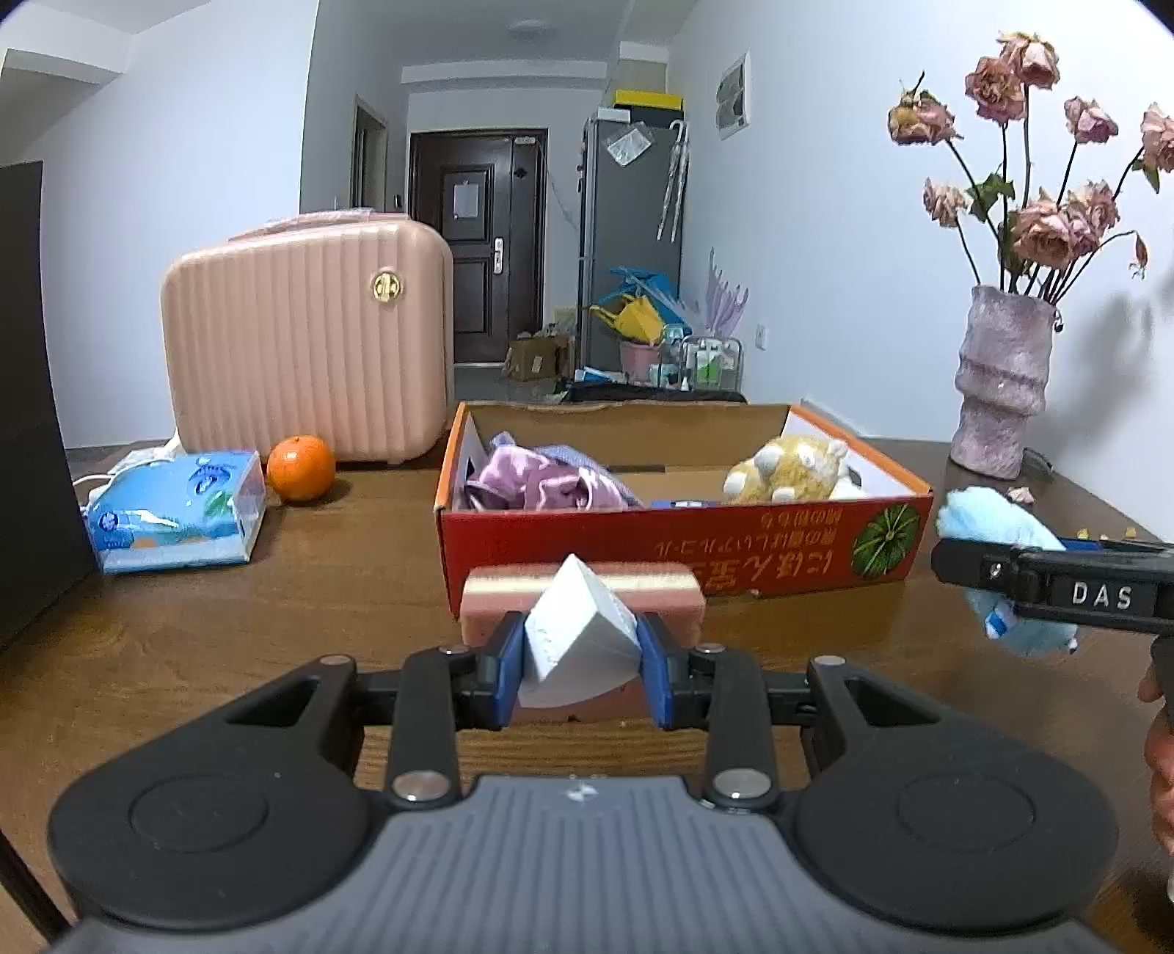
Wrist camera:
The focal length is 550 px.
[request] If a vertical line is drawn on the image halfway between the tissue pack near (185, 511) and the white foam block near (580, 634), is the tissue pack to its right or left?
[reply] left
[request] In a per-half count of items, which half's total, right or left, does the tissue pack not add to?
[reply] right
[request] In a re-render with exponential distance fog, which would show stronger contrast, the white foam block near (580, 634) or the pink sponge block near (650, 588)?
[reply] the white foam block
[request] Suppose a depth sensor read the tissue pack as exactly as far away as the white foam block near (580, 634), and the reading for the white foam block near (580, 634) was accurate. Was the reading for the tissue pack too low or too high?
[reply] too low
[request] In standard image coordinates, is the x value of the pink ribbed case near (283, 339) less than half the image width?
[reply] yes
